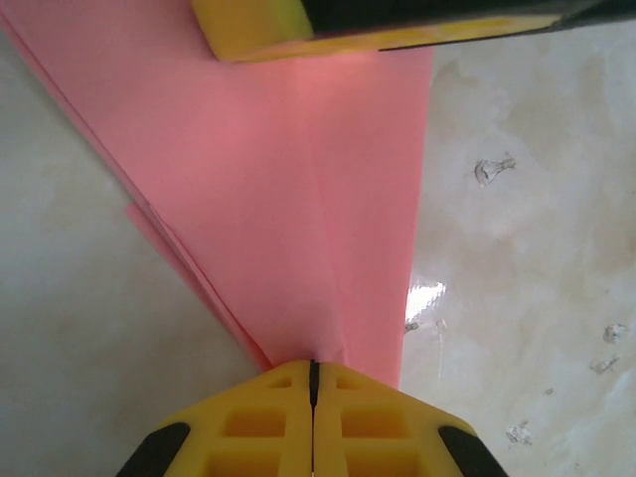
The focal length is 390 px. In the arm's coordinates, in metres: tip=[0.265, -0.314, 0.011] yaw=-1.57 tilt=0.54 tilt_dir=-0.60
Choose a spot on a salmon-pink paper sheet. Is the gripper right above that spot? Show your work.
Salmon-pink paper sheet: at (270, 174)
Where the gripper would land: (312, 381)
Offset right in the picture: about -0.011 m
Offset up in the picture: about 0.050 m
Picture right, in the arm's axes = (cos(yaw), sin(yaw)) = (cos(-1.57), sin(-1.57)) = (0.001, -1.000)
Picture up, in the arm's axes = (-sin(yaw), cos(yaw)) = (1.000, 0.001)
Move = offset right * picture right + offset up * picture up = -0.011 * (0.001, -1.000) + 0.050 * (1.000, 0.001) = (0.050, 0.011) m
Goal = tip + move = (0.265, -0.314) + (0.050, 0.011) = (0.315, -0.303) m
Distance to move = sqrt(0.050^2 + 0.011^2) = 0.051 m
Lined up (within 0.02 m)? 0.051 >= 0.02, so no
